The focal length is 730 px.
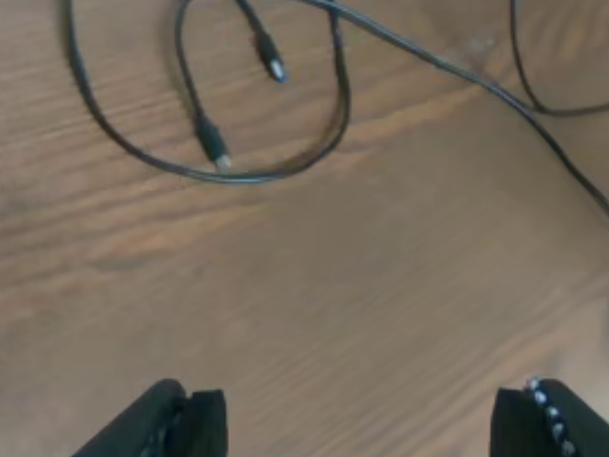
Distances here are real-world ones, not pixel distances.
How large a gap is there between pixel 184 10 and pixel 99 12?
0.177ft

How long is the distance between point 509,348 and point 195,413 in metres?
0.418

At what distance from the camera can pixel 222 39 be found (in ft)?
1.588

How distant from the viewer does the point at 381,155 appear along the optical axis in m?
0.498

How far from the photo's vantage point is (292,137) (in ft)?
1.551

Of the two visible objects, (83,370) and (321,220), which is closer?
(83,370)

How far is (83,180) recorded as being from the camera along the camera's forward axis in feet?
1.314

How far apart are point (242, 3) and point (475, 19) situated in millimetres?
221

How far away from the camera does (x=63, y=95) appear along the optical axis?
418 millimetres

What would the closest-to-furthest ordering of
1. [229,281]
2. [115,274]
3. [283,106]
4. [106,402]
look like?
[106,402]
[115,274]
[229,281]
[283,106]

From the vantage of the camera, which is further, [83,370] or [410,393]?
[410,393]

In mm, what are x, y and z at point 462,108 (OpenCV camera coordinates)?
(123, -93, 553)

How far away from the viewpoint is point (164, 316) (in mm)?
388

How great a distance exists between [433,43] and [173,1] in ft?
0.698

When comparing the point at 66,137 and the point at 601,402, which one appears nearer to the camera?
the point at 66,137

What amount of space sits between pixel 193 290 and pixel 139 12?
188 millimetres

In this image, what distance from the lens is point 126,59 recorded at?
1.462 ft

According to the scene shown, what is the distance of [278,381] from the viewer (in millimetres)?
399

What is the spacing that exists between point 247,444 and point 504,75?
0.377 metres

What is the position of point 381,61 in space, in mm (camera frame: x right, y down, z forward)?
(59, -126, 538)

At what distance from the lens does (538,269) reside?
0.514m

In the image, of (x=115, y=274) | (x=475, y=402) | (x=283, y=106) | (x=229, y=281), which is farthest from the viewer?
(x=283, y=106)

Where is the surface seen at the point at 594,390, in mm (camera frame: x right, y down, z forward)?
(196, 109, 486)
